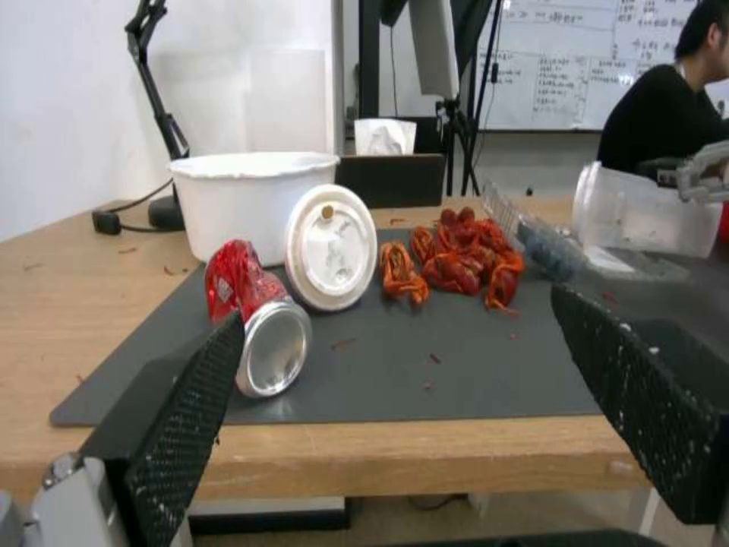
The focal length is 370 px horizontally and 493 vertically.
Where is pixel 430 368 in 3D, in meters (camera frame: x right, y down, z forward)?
(0.051, 0.052, 0.282)

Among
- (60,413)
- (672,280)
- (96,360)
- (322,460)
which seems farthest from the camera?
(672,280)

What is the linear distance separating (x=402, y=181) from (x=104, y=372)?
56.5cm

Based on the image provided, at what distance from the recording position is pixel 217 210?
0.42 metres

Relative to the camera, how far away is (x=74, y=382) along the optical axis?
0.28 meters

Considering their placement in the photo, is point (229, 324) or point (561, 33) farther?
point (561, 33)

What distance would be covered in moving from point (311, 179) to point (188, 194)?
144 mm

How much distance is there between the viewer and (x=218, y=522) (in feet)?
3.65

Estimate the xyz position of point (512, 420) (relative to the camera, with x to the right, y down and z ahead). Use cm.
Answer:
(9.5, 6.8, 23.4)

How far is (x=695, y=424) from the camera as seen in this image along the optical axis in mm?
68

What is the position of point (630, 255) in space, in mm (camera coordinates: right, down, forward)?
(351, -22, 482)

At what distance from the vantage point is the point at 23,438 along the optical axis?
0.23 metres

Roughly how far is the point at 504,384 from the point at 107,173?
89.6 centimetres

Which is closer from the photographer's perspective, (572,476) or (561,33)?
(572,476)

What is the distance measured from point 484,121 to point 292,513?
85.88 inches

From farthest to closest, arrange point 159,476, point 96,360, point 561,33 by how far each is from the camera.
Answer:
point 561,33
point 96,360
point 159,476

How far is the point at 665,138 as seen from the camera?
1.54 m

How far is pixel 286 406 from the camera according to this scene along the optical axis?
0.25 meters

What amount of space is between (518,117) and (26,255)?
103.72 inches

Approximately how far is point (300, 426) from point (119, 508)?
0.17m

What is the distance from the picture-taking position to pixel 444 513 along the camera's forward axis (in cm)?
116.7

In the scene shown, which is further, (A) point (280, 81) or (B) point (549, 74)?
(B) point (549, 74)

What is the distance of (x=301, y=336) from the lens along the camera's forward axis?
10.01 inches
